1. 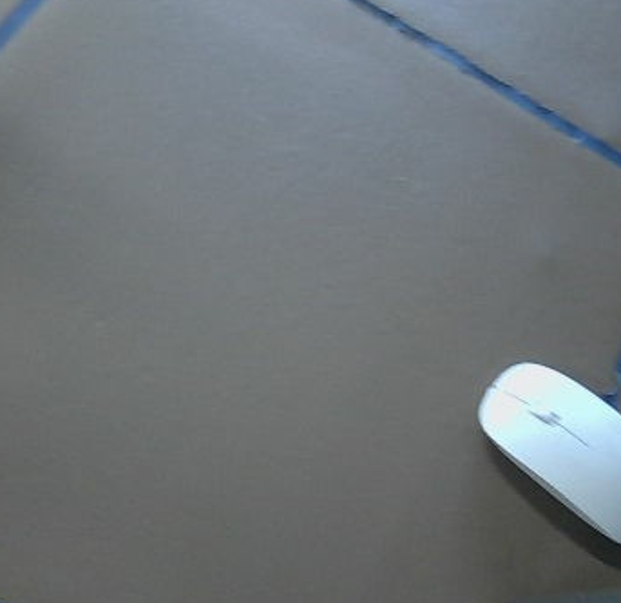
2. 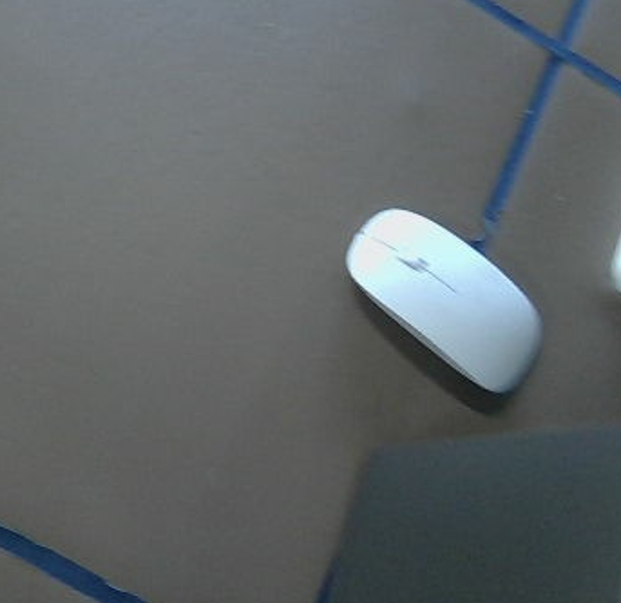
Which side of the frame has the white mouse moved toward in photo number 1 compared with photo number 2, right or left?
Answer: right
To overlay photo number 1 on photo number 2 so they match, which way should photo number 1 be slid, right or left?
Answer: left
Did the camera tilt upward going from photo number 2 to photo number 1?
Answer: yes
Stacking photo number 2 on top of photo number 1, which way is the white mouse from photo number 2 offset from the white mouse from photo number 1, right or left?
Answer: left
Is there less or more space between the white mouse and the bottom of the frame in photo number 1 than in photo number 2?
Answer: less
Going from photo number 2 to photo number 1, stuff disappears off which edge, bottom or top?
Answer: bottom
